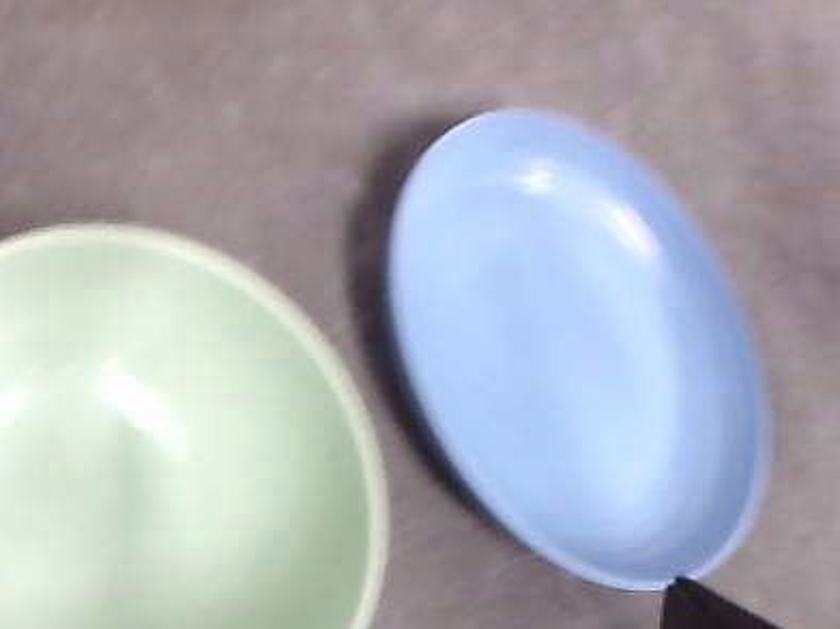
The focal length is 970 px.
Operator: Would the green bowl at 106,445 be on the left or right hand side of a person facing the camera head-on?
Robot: right
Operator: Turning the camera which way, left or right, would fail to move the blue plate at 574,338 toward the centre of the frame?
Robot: left
